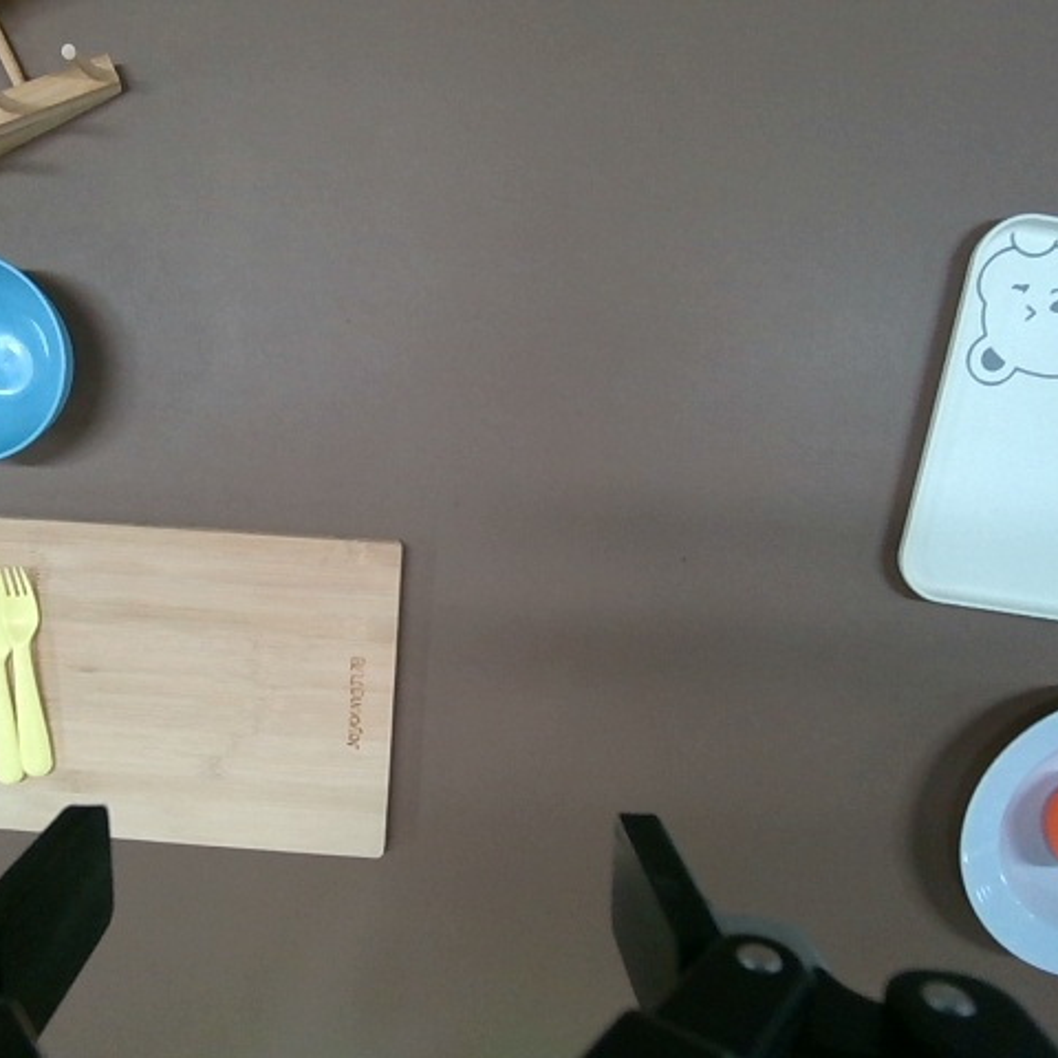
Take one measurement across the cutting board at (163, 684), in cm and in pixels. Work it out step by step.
Real span: about 23.5 cm
Edge pixels: (153, 841), (173, 530)
Span in the image = sqrt((173 - 153)^2 + (841 - 530)^2) = 312 px
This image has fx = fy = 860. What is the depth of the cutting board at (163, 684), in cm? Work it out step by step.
Depth = focal length * real span / span in the image = 860 * 23.5 / 312 = 64.8 cm
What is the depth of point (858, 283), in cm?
57.7
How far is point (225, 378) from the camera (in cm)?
59.4
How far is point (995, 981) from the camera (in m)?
0.65
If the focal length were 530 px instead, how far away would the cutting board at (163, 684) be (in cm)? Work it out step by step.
Depth = focal length * real span / span in the image = 530 * 23.5 / 312 = 39.9 cm
